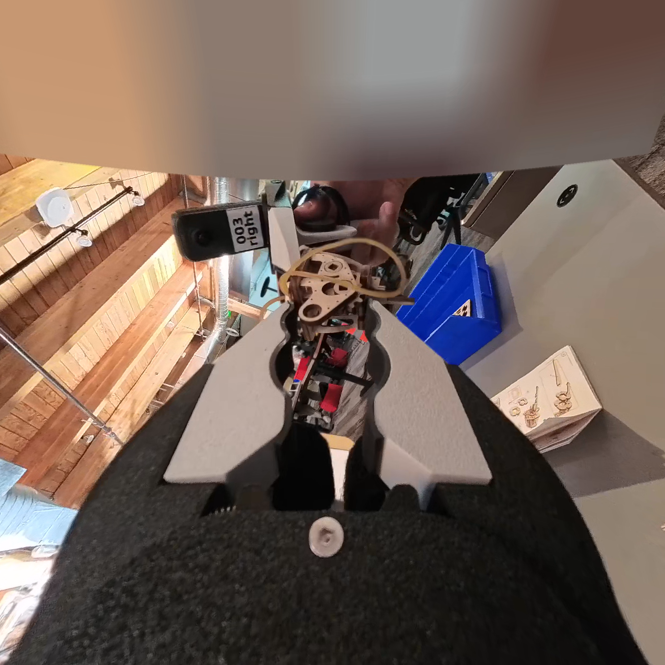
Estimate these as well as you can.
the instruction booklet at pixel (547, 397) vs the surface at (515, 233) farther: surface at (515, 233)
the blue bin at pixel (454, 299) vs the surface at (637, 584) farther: blue bin at pixel (454, 299)
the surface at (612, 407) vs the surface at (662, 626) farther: surface at (612, 407)
